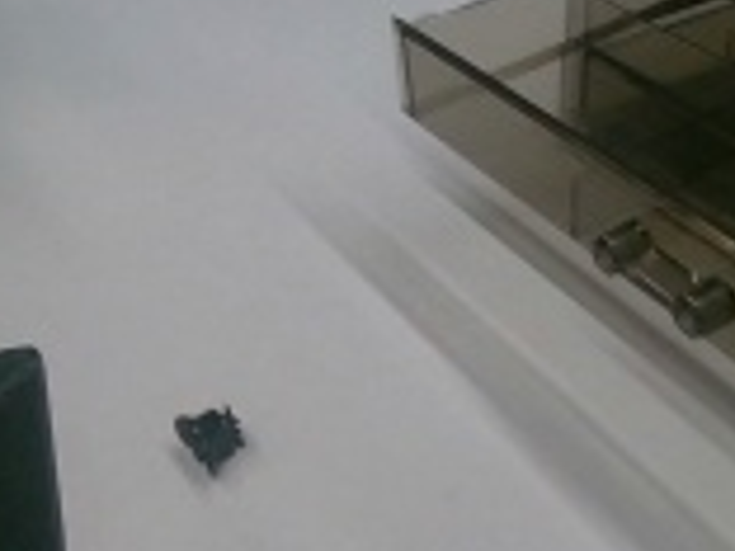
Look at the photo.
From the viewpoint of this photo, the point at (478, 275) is 29.7 cm away.
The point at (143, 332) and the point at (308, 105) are 13.0 cm apart.
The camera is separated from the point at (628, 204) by 22.3 cm.
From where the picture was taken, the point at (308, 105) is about 38.0 cm away.
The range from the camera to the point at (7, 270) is 30.8 cm.
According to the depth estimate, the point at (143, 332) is 28.3 cm from the camera.
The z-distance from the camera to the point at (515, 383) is 26.1 cm.
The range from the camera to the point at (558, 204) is 25.0 cm.
